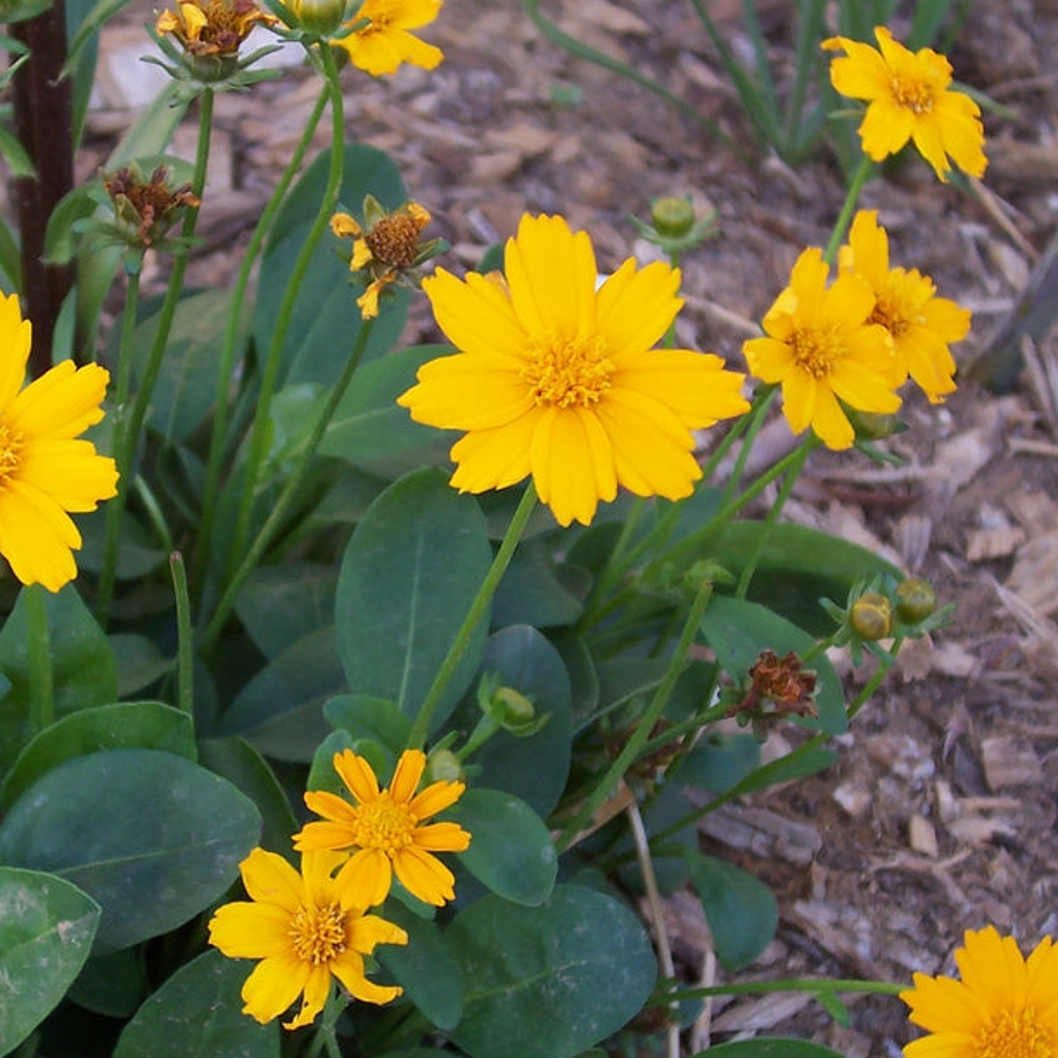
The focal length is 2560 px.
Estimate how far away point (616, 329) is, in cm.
33.4
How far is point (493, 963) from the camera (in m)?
0.38
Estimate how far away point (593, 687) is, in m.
0.41
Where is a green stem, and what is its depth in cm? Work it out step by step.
Location: (287, 491)
Edges: (206, 647), (372, 320)
Apparent size = sqrt((372 - 206)^2 + (647 - 320)^2) = 367 px
Actual size: about 5.6 cm
Depth = focal length * actual size / apparent size = 2560 * 5.6 / 367 = 39.1 cm
